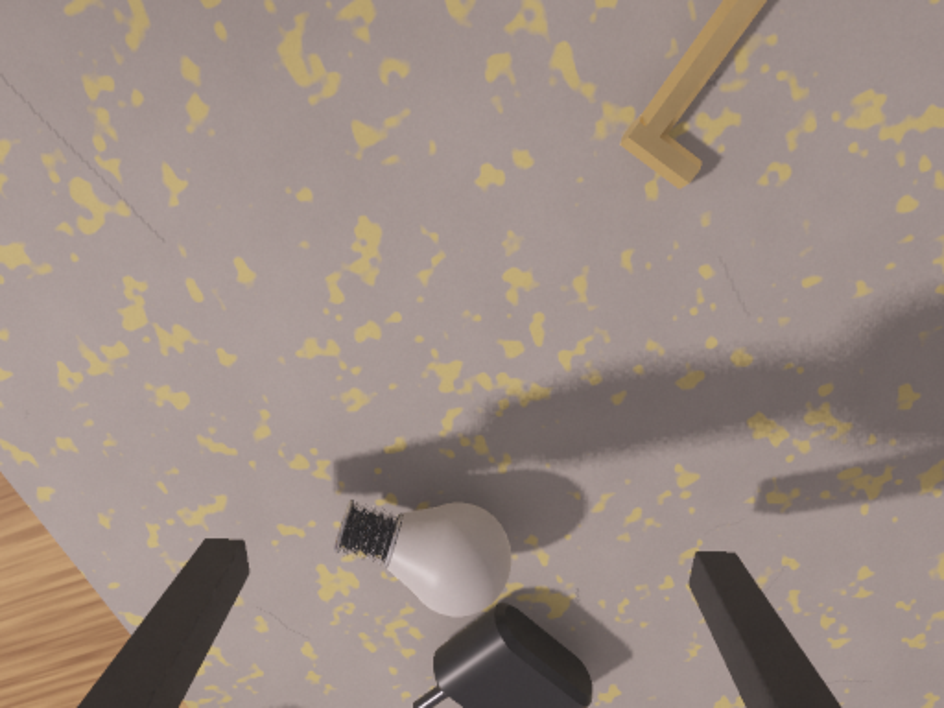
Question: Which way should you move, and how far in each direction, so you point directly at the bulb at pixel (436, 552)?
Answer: left 0.008 metres; up 0.003 metres

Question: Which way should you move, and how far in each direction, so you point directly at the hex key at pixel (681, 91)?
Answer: right 0.041 metres; up 0.102 metres

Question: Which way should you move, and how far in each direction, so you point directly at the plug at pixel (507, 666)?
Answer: right 0.010 metres; down 0.041 metres

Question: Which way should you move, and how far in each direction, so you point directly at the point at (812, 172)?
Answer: right 0.073 metres; up 0.086 metres

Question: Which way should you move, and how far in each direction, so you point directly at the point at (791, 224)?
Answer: right 0.071 metres; up 0.076 metres

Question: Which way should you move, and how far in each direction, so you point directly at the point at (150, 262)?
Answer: left 0.075 metres; up 0.066 metres

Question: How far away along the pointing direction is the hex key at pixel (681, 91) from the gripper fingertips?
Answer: around 0.016 metres

